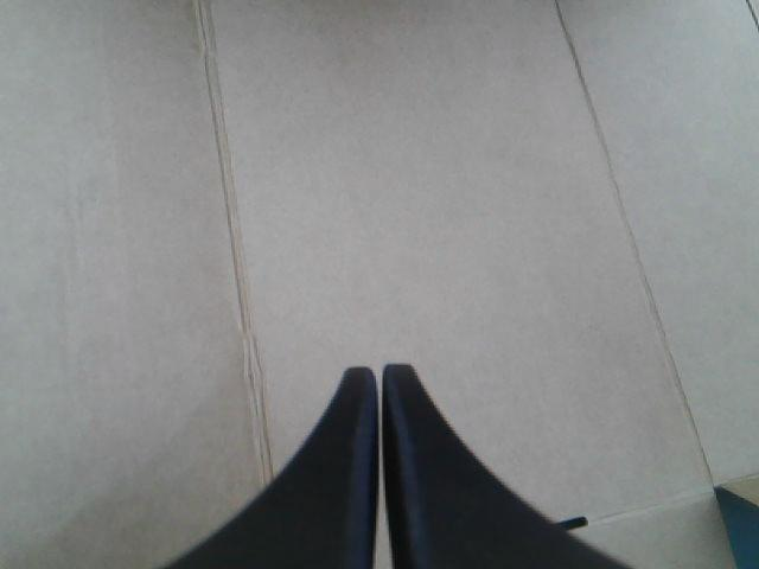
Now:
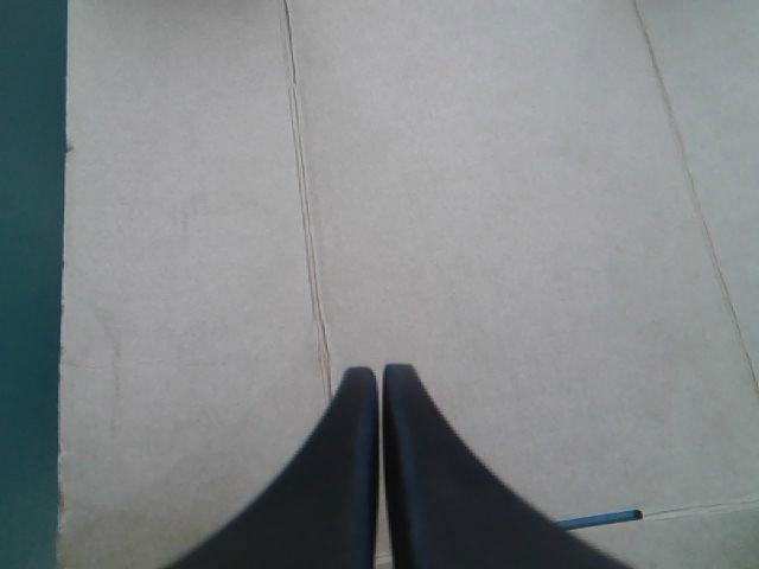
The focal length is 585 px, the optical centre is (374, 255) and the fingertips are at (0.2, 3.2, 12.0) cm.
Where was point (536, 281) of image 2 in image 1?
[481, 286]
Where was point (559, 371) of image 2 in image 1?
[506, 380]
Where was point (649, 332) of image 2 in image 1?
[587, 337]
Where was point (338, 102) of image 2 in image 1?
[270, 86]
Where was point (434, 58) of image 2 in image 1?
[369, 45]
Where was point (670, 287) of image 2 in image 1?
[604, 293]
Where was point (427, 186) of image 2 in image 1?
[368, 182]
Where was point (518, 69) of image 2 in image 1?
[456, 65]
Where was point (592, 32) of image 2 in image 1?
[524, 37]
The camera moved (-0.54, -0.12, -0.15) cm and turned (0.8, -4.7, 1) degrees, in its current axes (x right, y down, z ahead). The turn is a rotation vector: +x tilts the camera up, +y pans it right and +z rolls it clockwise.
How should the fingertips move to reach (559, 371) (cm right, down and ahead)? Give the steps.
Same point in image 1: (506, 380)
Lens distortion: too large to triangulate
Depth ≈ 25.3 cm
Right of the camera = (x - centre x) * depth / focal length = (559 - 374) * 25.3 / 585 = 8.0 cm
Down from the camera = (y - centre y) * depth / focal length = (371 - 255) * 25.3 / 585 = 5.0 cm
From the fingertips = (right, down, depth) - fingertips = (8.0, 5.0, 25.3) - (0.2, 3.2, 12.0) = (7.8, 1.8, 13.3) cm
Is that point where the fingertips would close? no
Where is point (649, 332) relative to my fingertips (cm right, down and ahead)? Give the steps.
Same point in image 1: (587, 337)
Lens distortion: too large to triangulate
Depth ≈ 25.8 cm
Right of the camera = (x - centre x) * depth / focal length = (649 - 374) * 25.8 / 585 = 12.1 cm
Down from the camera = (y - centre y) * depth / focal length = (332 - 255) * 25.8 / 585 = 3.4 cm
From the fingertips = (right, down, depth) - fingertips = (12.1, 3.4, 25.8) - (0.2, 3.2, 12.0) = (11.9, 0.2, 13.8) cm
Is that point where the fingertips would close? no
